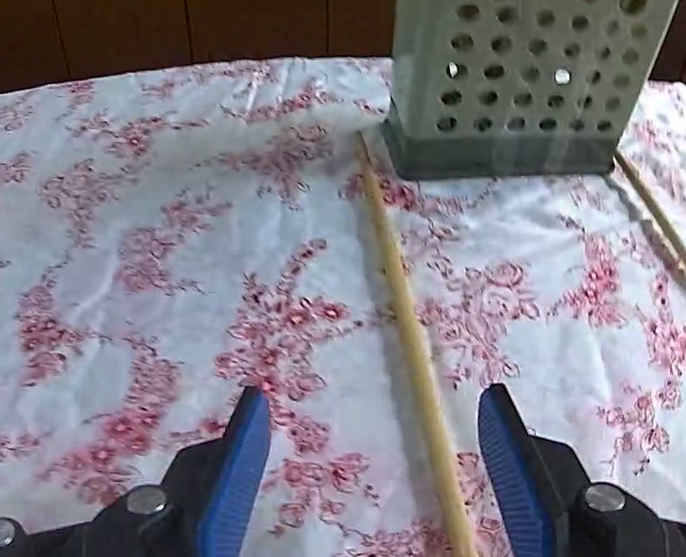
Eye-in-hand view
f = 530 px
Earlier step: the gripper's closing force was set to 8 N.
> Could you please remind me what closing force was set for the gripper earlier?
The gripper's closing force was set to 8 N.
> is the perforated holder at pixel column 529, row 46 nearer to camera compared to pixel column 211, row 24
yes
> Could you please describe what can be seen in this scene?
Two blue-padded gripper fingers reach in over a white cloth with a pink and red floral pattern. A long, thin, light-coloured stick lies on the cloth between them, and another stick is partly visible at the right. A pale container with rows of round holes stands towards the back, with a dark brown panelled surface behind it.
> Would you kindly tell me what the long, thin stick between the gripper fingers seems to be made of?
It appears to be made of wood, possibly bamboo.
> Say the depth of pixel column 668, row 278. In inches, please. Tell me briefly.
Somewhere near 8.4 inches.
